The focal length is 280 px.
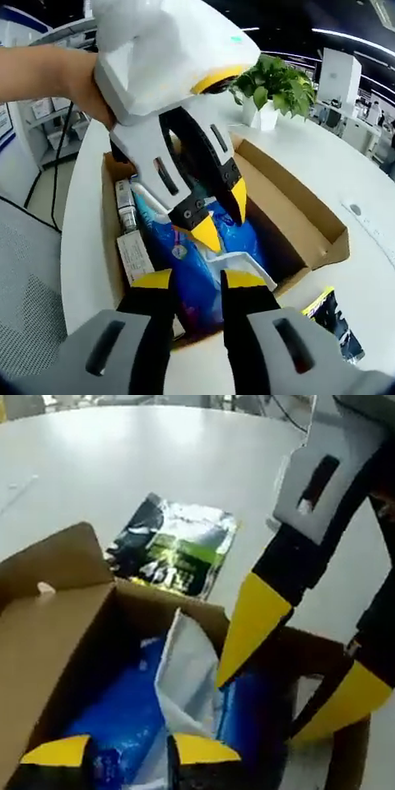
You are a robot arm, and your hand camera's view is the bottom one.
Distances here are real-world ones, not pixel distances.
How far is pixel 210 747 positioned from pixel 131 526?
271 millimetres

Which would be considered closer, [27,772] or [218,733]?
[27,772]

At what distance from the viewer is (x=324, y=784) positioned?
111mm

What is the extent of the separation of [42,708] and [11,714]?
29 mm

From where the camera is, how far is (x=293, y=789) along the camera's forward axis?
110 millimetres

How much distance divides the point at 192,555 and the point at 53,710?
0.683 ft

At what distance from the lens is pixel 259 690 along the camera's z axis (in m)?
0.144

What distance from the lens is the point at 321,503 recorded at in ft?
0.300

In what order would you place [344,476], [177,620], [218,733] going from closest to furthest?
[344,476], [218,733], [177,620]

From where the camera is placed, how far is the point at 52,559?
0.538 feet

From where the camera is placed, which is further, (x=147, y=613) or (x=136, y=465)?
(x=136, y=465)

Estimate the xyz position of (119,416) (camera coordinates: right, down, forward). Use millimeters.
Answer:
(-169, -454, 592)

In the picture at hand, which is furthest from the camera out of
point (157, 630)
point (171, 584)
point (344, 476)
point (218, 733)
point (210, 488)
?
point (210, 488)

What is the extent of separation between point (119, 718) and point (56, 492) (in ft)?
1.221

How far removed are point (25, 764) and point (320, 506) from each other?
0.448ft

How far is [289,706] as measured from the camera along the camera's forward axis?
0.144 metres

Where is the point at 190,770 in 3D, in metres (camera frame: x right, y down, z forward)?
(0.001, 0.054, 0.074)

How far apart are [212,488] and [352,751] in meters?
0.345

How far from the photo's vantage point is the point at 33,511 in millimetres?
336

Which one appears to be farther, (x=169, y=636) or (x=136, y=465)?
(x=136, y=465)

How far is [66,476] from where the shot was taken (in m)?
0.396

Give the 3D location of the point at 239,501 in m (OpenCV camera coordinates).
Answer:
(0.060, -0.119, 0.355)

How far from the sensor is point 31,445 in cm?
51.1
